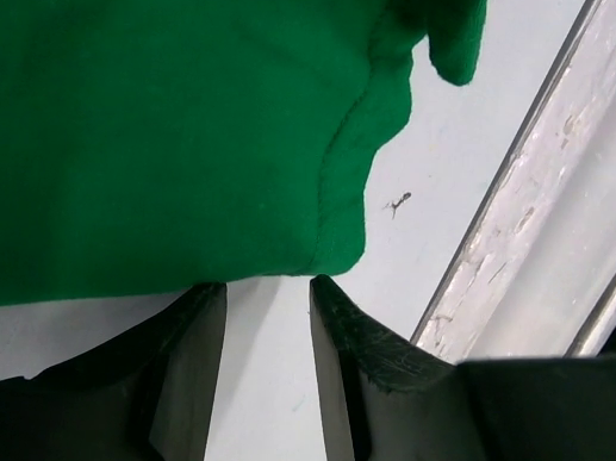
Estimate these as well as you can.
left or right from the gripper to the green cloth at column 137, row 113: left
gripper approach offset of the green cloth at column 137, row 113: 8 mm
